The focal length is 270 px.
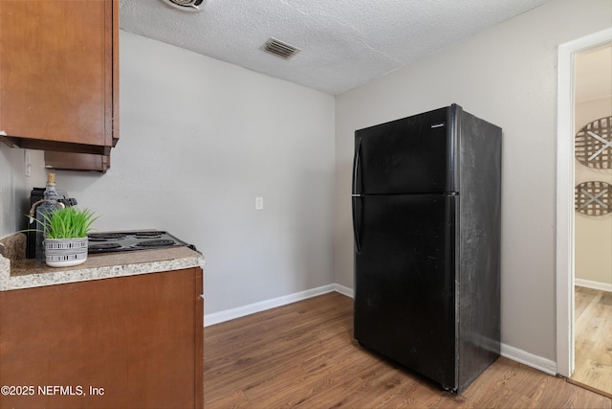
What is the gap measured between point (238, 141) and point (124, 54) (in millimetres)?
1089

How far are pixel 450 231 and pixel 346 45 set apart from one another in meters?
1.75

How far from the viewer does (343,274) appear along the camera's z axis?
337 cm

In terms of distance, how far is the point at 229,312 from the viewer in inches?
104

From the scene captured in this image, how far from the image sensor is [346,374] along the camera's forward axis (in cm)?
182

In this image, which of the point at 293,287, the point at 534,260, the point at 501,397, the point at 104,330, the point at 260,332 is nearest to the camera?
the point at 104,330

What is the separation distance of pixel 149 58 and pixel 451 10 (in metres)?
2.31

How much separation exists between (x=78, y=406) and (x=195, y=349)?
36 centimetres

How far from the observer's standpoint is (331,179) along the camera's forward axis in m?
3.44

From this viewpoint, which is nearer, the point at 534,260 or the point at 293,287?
the point at 534,260

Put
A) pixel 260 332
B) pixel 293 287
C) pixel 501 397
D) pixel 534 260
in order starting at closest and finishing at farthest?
pixel 501 397
pixel 534 260
pixel 260 332
pixel 293 287

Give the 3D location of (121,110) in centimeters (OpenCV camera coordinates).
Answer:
(-144, -73, 212)

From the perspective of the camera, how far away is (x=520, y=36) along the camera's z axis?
194 centimetres

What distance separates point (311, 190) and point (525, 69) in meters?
2.14

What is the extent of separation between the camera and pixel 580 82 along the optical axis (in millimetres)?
3061

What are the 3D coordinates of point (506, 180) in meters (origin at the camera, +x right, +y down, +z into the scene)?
(1.48, -0.18, 2.01)

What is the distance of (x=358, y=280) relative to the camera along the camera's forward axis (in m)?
2.12

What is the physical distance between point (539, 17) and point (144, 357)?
9.70ft

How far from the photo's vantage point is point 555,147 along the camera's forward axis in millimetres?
1788

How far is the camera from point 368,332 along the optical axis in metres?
2.05

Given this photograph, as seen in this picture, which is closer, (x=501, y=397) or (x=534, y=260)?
(x=501, y=397)

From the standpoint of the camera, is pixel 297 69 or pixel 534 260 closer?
pixel 534 260

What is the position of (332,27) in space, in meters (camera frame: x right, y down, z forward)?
(0.20, -1.35, 2.07)
